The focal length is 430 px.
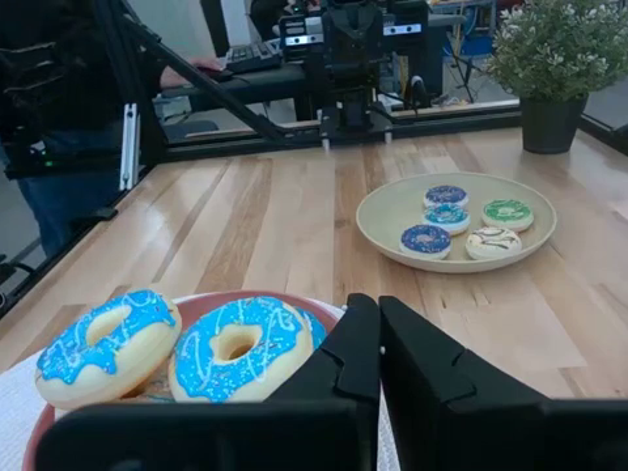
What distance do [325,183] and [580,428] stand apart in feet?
1.886

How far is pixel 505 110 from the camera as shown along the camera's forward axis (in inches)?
29.33

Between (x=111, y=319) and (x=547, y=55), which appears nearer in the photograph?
(x=111, y=319)

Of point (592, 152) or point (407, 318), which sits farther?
point (592, 152)

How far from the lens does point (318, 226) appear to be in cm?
49.6

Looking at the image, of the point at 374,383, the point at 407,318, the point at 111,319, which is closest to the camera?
the point at 374,383

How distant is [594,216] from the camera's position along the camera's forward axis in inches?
17.14

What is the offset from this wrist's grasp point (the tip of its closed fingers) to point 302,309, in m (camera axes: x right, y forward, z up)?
(-0.024, 0.212, -0.036)

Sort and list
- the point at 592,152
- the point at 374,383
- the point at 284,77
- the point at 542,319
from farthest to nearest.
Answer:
the point at 284,77, the point at 592,152, the point at 542,319, the point at 374,383

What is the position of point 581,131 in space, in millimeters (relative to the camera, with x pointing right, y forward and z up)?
(431, 661, 168)

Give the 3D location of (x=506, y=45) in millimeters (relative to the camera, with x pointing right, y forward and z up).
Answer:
(253, 544, 249)

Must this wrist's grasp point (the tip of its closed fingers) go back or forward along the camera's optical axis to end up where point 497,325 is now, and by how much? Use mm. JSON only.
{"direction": "forward", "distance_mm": 212}

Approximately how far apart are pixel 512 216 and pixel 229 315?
0.305 meters

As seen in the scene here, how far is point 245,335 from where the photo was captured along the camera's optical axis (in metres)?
0.252

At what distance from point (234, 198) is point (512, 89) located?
0.409m

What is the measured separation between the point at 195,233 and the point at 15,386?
24.0 centimetres

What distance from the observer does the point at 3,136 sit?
733mm

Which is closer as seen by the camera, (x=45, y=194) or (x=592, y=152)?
(x=592, y=152)

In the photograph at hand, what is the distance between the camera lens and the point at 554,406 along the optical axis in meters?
0.034

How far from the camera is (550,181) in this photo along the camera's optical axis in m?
0.519

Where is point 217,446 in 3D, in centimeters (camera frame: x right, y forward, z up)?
(-0.8, 3.6, -1.8)

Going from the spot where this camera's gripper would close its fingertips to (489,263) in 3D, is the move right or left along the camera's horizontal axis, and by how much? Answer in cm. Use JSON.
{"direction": "right", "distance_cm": 13.5}

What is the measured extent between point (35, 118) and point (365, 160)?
0.566m

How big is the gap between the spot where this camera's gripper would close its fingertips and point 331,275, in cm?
30.1

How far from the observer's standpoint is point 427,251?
1.282 feet

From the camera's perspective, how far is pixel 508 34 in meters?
0.542

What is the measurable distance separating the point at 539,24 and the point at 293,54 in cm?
31.2
